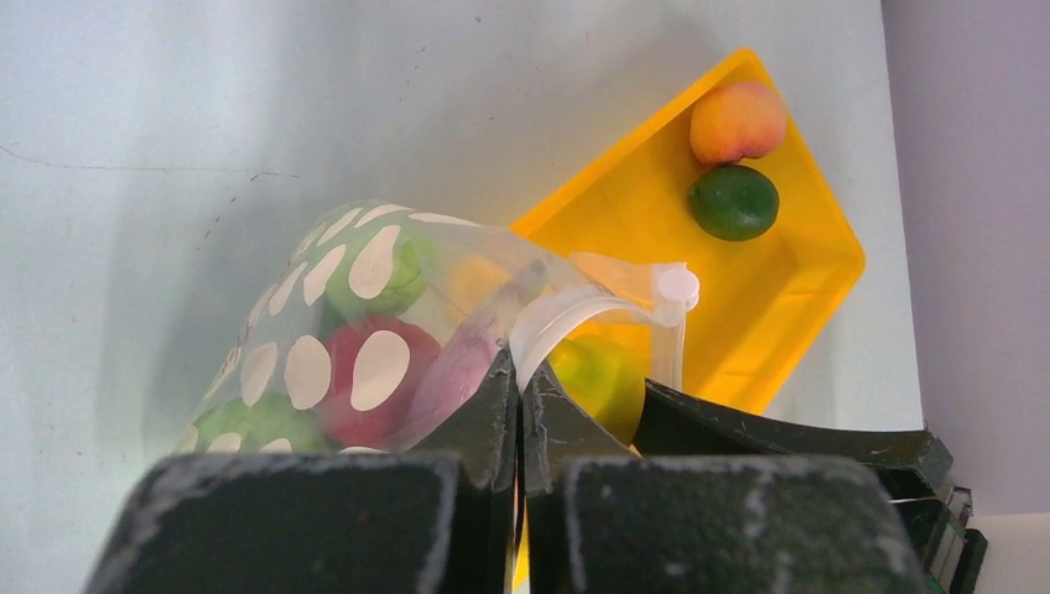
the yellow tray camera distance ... 54.5 cm
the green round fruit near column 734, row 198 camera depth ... 46.1 cm
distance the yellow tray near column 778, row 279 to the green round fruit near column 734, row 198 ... 13.3 cm
